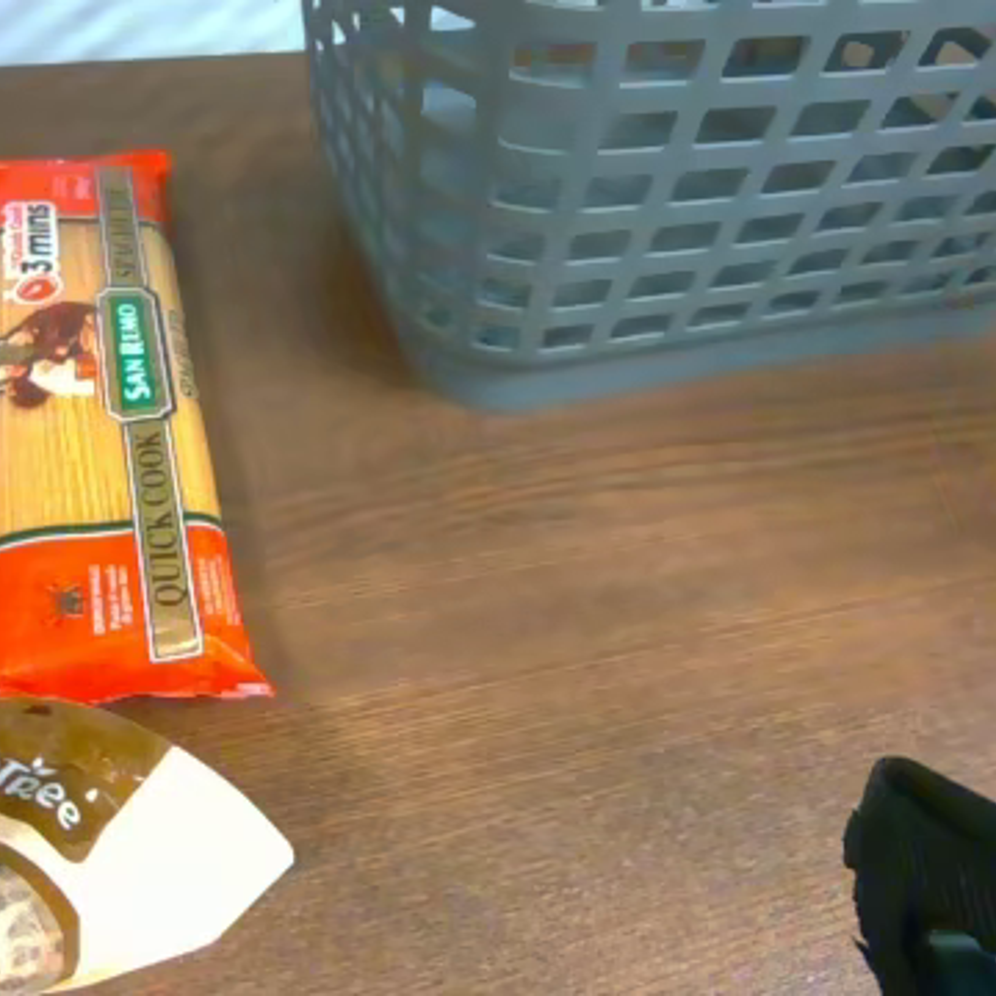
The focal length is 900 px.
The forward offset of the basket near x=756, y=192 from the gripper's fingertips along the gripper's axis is 26.0 cm.
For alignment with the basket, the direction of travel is right.
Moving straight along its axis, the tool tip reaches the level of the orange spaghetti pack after 24.8 cm.
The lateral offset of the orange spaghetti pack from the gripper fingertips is 11.3 cm left.
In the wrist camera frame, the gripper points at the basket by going up.
